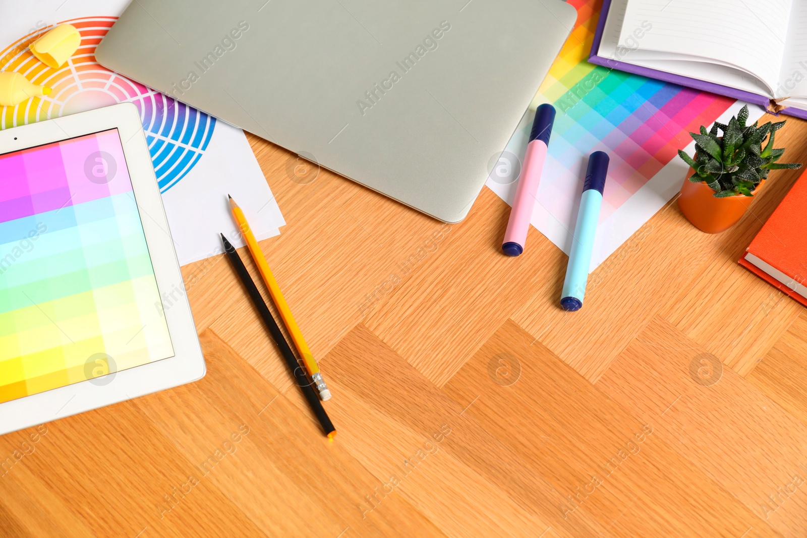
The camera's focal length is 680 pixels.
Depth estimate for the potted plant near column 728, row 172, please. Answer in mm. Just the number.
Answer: 541
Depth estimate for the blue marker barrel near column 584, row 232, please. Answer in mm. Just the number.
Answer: 583
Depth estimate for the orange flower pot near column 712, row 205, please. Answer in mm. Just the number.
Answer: 565
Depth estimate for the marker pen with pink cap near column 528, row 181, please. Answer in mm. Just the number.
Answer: 600
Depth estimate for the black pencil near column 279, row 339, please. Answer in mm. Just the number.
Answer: 563
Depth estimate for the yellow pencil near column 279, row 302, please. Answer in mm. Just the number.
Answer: 569
